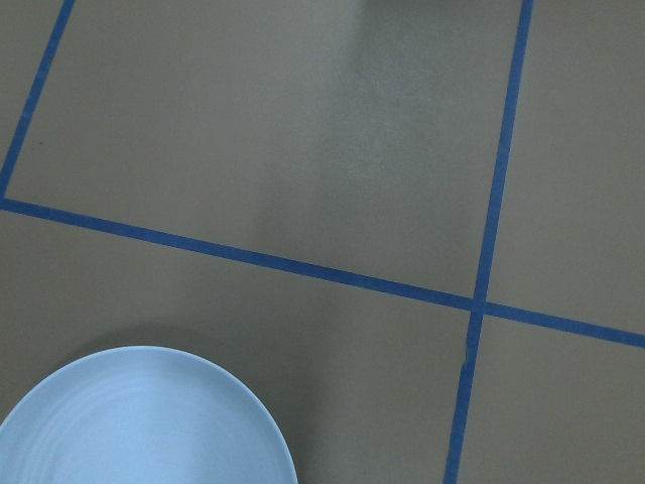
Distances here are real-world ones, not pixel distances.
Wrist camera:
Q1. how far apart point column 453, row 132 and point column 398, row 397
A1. They're about 0.222 m apart.

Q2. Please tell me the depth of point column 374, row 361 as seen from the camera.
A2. It's 0.362 m away.

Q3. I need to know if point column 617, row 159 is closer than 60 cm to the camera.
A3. Yes.

